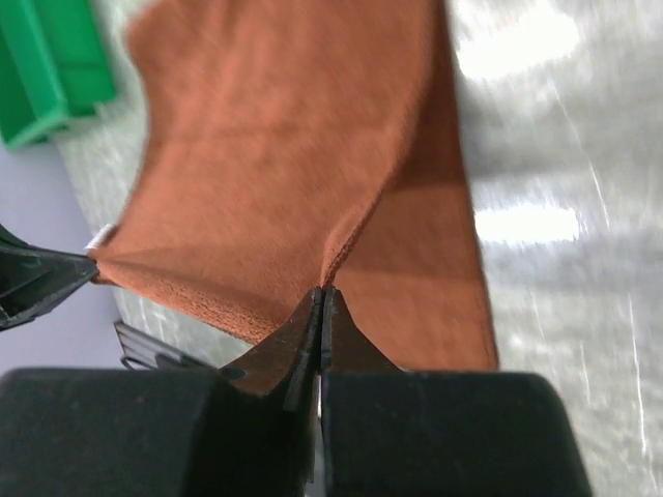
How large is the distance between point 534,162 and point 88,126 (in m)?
0.581

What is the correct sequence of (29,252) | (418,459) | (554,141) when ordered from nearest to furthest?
(418,459) → (554,141) → (29,252)

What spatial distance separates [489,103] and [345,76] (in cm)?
8.8

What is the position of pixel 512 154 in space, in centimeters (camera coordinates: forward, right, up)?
(20.0, 8.5, 4.5)

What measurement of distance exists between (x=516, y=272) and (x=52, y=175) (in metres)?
0.785

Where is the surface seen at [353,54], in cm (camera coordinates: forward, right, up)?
(23.4, 0.8, 11.1)

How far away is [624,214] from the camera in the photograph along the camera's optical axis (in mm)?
177

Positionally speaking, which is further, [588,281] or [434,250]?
[434,250]

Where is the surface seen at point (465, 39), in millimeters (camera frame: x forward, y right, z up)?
(197, 61, 101)

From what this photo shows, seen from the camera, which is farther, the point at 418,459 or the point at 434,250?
the point at 434,250

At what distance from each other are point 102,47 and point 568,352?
0.530 metres

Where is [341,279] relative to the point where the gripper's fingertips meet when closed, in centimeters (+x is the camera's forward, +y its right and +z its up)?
(16.1, 0.6, -0.6)

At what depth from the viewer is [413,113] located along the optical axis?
22.0 centimetres

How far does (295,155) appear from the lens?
28.7cm

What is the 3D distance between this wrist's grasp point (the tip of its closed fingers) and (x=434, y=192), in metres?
0.114

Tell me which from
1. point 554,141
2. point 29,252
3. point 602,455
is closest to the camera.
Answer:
point 554,141

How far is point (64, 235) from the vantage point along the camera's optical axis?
72.8 centimetres

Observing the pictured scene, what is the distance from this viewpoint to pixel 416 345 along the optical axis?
0.285m

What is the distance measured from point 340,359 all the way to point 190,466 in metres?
0.054

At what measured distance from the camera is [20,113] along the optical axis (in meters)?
0.670

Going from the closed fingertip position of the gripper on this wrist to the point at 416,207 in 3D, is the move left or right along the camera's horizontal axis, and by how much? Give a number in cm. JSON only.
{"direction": "right", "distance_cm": 5.1}

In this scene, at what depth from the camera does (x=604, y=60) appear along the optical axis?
16.4cm

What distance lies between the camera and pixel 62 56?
0.417m

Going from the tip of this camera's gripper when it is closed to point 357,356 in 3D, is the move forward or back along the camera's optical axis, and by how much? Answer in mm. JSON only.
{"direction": "back", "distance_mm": 65}

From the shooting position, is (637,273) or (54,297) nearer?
(637,273)

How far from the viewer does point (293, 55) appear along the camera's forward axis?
264mm
